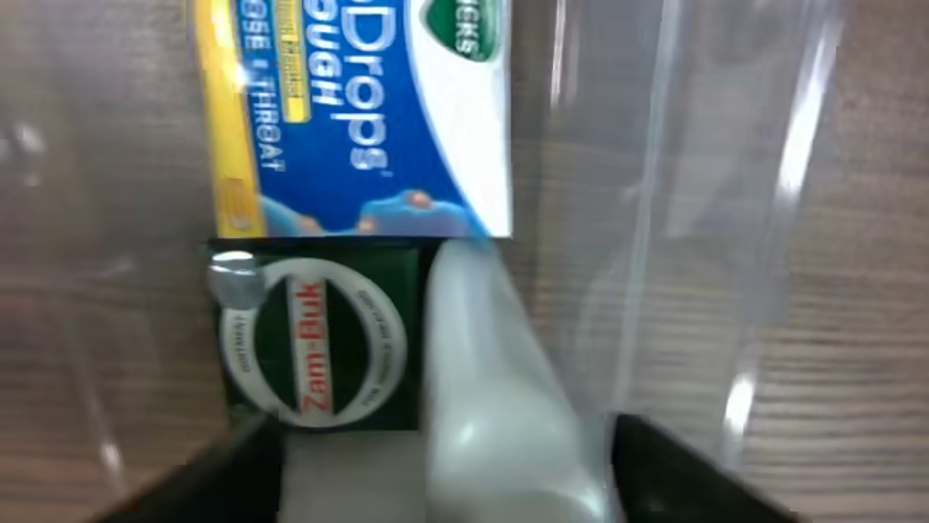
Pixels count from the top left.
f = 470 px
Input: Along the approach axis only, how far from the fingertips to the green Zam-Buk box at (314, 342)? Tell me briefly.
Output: The green Zam-Buk box at (314, 342): 1.7 inches.
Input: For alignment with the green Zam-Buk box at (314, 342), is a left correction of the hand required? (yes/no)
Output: yes
